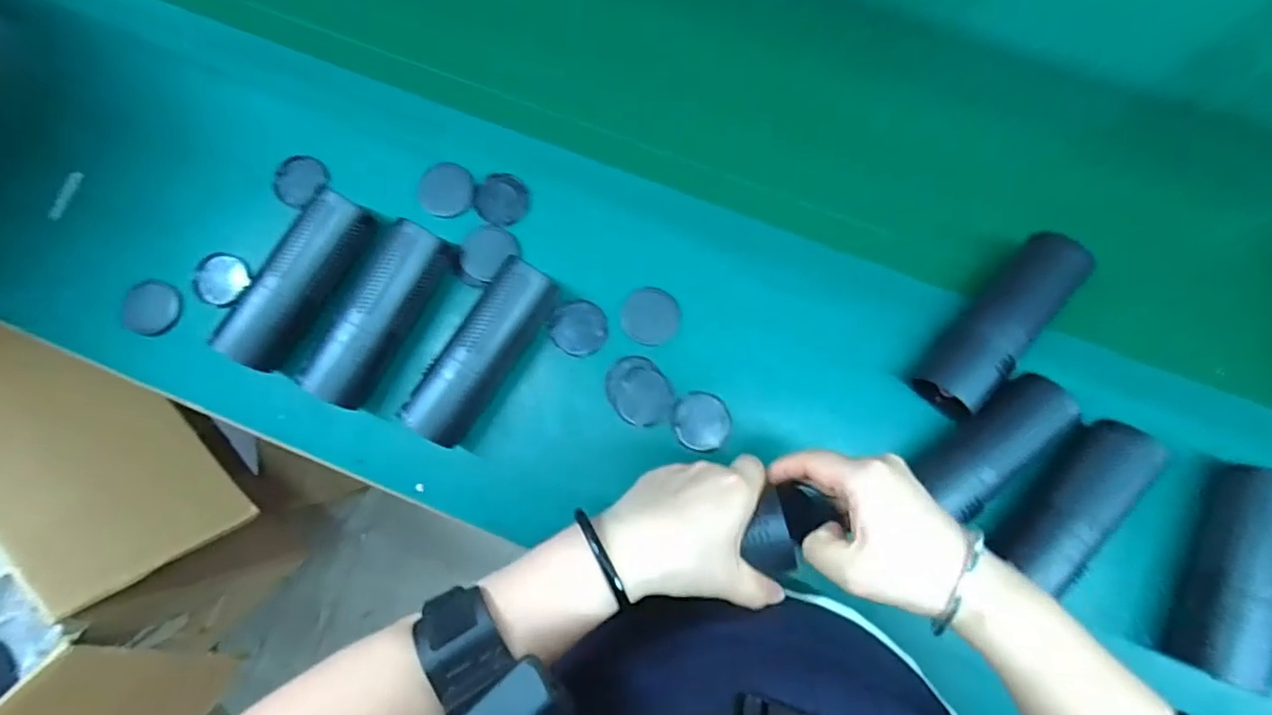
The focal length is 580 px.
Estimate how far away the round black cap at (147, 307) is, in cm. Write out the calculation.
Opposite edges: (121, 307), (182, 307)
Physical span ≈ 5.7 cm
Apparent span = 182 − 121 = 61 px
Depth = focal length × physical span ÷ apparent span = 580 × 5.7 ÷ 61 = 54.2 cm
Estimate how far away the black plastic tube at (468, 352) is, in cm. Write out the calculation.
Opposite edges: (540, 270), (421, 436)
Physical span ≈ 17.4 cm
Apparent span = √((540 − 421)² + (436 − 270)²) = 204 px
Depth = focal length × physical span ÷ apparent span = 580 × 17.4 ÷ 204 = 49.5 cm
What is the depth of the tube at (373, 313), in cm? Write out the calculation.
Opposite edges: (426, 230), (324, 401)
Physical span ≈ 17.3 cm
Apparent span = √((426 − 324)² + (401 − 230)²) = 199 px
Depth = focal length × physical span ÷ apparent span = 580 × 17.3 ÷ 199 = 50.4 cm
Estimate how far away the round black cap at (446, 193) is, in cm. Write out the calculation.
Opposite edges: (417, 190), (474, 190)
Physical span ≈ 5.2 cm
Apparent span = 474 − 417 = 57 px
Depth = focal length × physical span ÷ apparent span = 580 × 5.2 ÷ 57 = 52.9 cm
